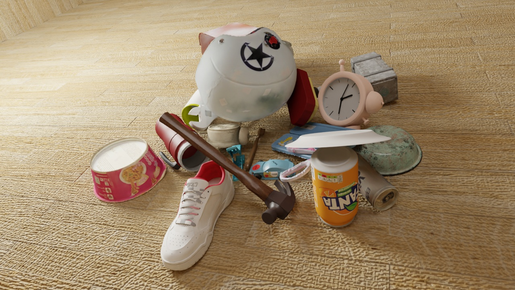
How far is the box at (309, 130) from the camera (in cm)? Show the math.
Endpoints: (271, 148), (350, 129)
Real size ≈ 18.4 cm
Size in the image = √((350 − 271)² + (148 − 129)²) = 81 px
Focal length ≈ 370 px
Depth = focal length × real size ÷ size in the image = 370 × 18.4 ÷ 81 = 84.0 cm
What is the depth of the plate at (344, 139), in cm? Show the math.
Endpoints: (284, 145), (390, 138)
Real size ≈ 19.4 cm
Size in the image = √((390 − 284)² + (145 − 138)²) = 106 px
Depth = focal length × real size ÷ size in the image = 370 × 19.4 ÷ 106 = 67.7 cm
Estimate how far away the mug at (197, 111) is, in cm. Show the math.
Endpoints: (189, 98), (206, 128)
Real size ≈ 9.7 cm
Size in the image = √((206 − 189)² + (128 − 98)²) = 34 px
Depth = focal length × real size ÷ size in the image = 370 × 9.7 ÷ 34 = 105.6 cm
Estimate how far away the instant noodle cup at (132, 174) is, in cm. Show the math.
Endpoints: (90, 169), (166, 169)
Real size ≈ 18.2 cm
Size in the image = 166 − 90 = 76 px
Depth = focal length × real size ÷ size in the image = 370 × 18.2 ÷ 76 = 88.6 cm
